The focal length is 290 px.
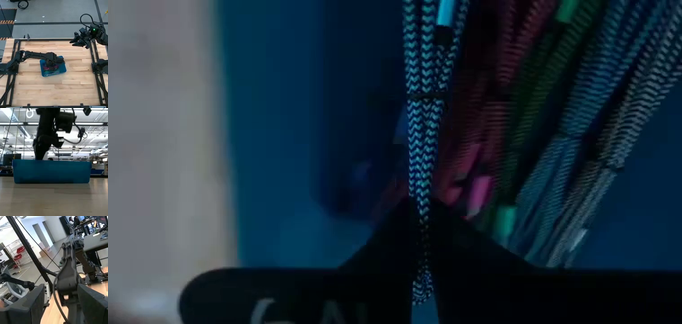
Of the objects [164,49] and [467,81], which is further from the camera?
[164,49]

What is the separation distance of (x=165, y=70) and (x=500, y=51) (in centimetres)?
20.0

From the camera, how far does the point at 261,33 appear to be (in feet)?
0.53

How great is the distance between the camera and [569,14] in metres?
0.11

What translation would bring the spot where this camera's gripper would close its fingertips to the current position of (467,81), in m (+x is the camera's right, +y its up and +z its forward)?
(0.021, 0.056, 0.019)

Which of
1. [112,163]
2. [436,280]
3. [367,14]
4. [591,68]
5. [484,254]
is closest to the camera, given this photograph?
[484,254]

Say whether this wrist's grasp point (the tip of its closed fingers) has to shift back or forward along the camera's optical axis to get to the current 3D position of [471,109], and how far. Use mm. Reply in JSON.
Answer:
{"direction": "forward", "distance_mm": 22}

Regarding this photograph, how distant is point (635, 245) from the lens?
0.512 ft

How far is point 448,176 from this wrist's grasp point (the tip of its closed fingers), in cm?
4.0

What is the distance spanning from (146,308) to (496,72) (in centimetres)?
42.0

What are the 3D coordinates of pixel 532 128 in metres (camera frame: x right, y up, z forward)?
(0.063, 0.017, 0.135)

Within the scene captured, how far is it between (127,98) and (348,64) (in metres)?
0.16

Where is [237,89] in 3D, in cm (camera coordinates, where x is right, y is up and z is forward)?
(-9.9, 4.7, 17.9)

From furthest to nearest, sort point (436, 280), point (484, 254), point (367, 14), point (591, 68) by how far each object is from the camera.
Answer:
point (367, 14) > point (591, 68) > point (436, 280) > point (484, 254)

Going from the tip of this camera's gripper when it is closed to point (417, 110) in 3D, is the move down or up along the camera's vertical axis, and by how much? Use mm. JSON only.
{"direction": "up", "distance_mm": 37}

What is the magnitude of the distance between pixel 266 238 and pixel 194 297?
0.22 meters

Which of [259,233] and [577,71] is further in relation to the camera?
[259,233]

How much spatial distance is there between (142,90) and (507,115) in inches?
9.03

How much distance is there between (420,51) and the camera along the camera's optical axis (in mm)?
92

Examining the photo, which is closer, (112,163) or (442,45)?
(442,45)

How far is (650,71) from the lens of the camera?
121mm

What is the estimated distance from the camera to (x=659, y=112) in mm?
130

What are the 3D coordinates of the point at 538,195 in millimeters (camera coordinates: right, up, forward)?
(72, -15, 148)

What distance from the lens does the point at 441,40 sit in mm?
91

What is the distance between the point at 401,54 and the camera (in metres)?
0.15

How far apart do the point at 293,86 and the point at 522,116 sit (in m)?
0.13

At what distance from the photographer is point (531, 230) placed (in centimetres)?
15.6
